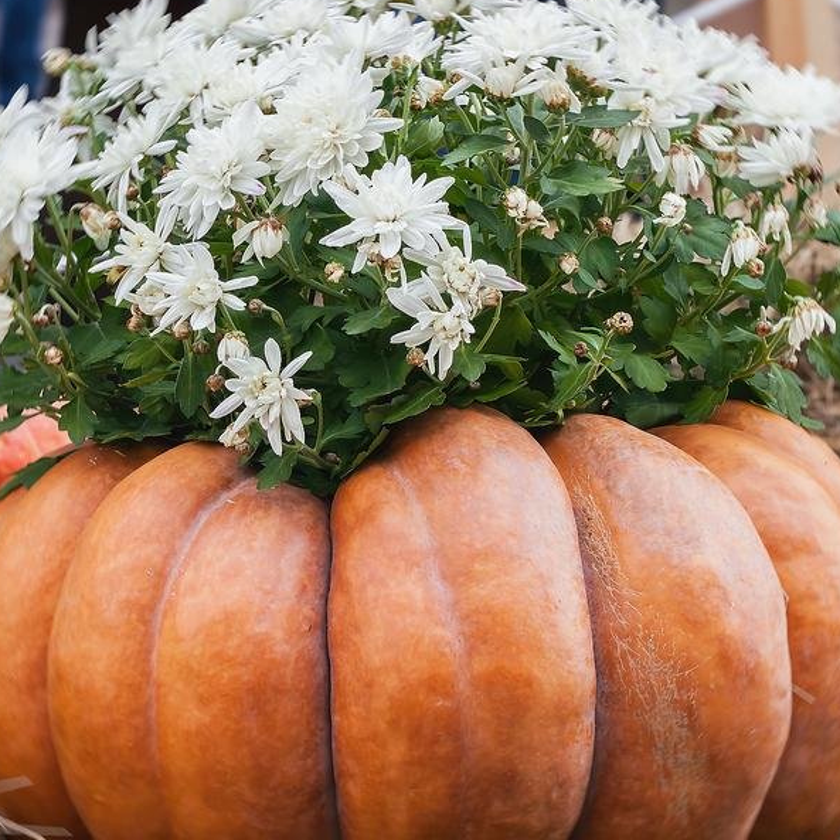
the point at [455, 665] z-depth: 68.1 centimeters
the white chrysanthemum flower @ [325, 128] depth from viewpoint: 69.2 centimeters
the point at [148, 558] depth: 73.1 centimeters
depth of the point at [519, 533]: 69.3 centimeters
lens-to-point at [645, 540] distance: 70.8 centimeters
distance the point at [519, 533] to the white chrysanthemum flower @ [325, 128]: 16.9 centimeters
